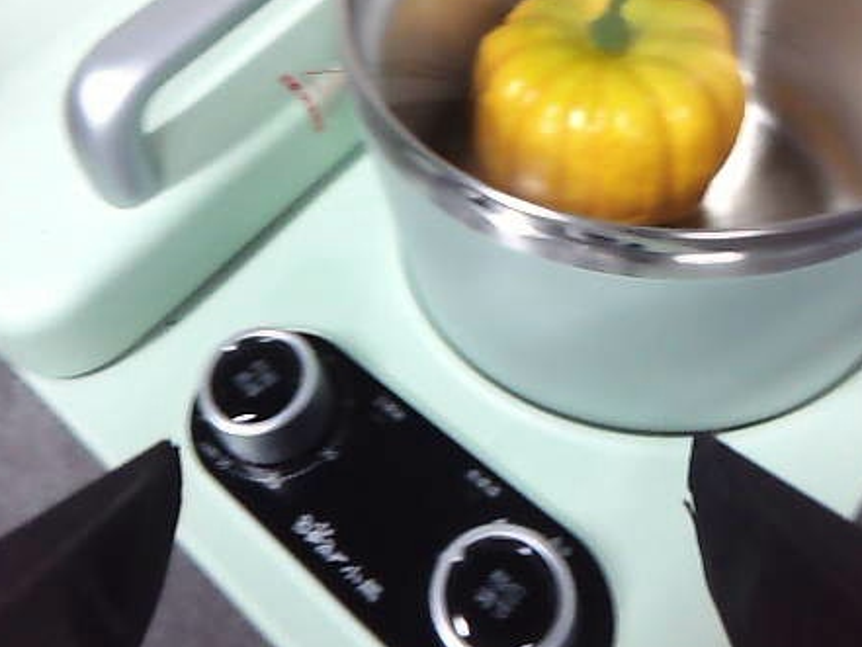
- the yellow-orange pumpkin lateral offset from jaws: right 4.8 centimetres
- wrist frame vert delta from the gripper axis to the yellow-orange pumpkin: up 2.5 centimetres
